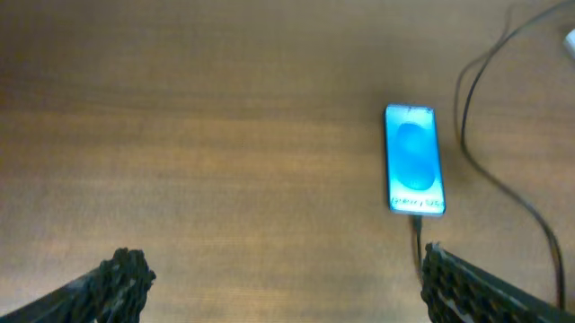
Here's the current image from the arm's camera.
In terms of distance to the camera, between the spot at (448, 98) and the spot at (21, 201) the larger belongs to the spot at (448, 98).
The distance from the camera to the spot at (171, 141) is 38.7 centimeters.
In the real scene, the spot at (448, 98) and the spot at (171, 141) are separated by 41.8 centimeters, point to point.
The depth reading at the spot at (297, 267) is 34.5 centimeters.
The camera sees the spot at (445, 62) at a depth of 47.9 centimeters.
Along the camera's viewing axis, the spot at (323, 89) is 43.8 centimeters out.
